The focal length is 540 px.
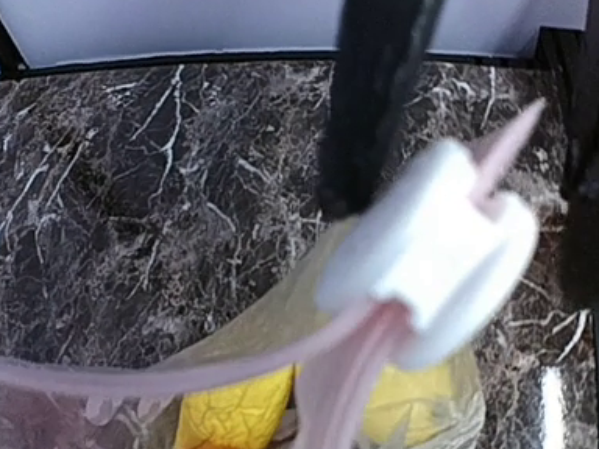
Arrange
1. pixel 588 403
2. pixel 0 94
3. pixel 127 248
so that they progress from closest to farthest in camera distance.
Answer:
pixel 588 403 → pixel 127 248 → pixel 0 94

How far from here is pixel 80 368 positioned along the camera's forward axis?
39.7 cm

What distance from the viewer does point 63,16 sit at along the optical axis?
2.067 feet

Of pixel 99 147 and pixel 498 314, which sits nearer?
pixel 498 314

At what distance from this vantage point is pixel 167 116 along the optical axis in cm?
54.1

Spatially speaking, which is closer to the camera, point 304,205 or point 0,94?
point 304,205

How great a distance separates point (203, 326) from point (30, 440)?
16.8cm

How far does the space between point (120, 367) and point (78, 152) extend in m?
0.251

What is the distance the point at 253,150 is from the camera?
19.54 inches

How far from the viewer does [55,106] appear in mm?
584

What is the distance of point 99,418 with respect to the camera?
36.7 cm

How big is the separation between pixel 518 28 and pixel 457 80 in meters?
0.129

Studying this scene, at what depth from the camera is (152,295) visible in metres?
0.428

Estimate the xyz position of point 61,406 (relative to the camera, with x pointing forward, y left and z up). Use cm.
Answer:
(37.7, 18.8, -14.2)

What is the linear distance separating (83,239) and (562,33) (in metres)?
0.553

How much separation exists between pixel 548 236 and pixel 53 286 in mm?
429

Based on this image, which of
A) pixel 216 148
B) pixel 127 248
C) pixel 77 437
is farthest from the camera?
pixel 216 148

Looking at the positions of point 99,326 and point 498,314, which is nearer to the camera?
point 498,314

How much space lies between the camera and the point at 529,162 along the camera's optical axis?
44.5 centimetres

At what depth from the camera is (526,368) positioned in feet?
1.152

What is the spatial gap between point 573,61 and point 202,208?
16.30 inches

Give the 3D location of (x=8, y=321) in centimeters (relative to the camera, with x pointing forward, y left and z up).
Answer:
(43.4, 26.5, -8.7)

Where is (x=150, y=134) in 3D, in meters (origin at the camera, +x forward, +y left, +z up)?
(0.530, 0.153, 0.092)
